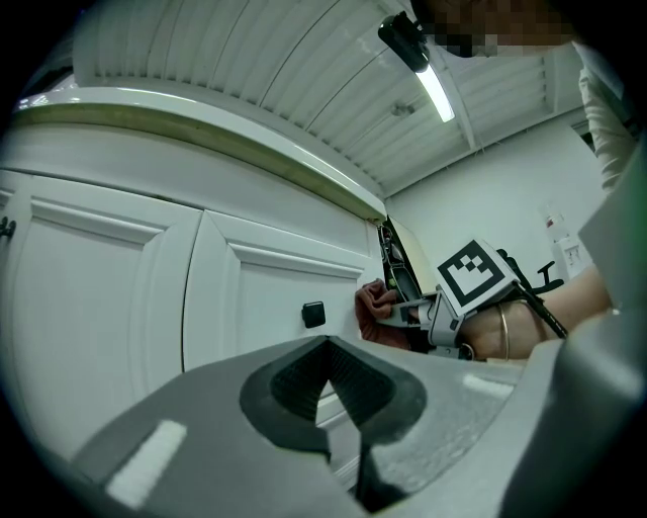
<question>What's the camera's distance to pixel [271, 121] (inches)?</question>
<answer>63.1in.</answer>
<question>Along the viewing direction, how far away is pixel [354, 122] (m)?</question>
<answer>1.720m.</answer>
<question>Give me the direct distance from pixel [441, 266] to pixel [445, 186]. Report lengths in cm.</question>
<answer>303.3cm.</answer>
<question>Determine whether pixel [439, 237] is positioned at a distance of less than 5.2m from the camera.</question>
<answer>Yes.</answer>
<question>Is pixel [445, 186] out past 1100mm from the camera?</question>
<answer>Yes.</answer>
